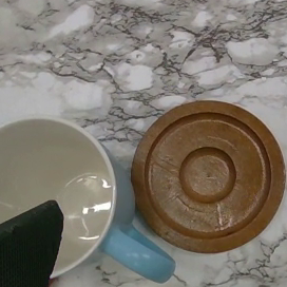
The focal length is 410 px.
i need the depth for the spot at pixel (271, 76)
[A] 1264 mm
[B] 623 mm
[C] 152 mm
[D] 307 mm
D
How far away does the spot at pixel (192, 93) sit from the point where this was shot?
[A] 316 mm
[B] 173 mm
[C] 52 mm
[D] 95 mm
A
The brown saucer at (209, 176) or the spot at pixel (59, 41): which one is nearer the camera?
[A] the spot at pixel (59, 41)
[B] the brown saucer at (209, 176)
B
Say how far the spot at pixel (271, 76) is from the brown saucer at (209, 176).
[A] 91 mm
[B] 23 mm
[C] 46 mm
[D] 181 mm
A
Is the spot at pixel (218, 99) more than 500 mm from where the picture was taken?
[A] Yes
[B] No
B
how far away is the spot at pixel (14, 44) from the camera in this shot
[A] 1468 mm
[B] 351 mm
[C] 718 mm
B
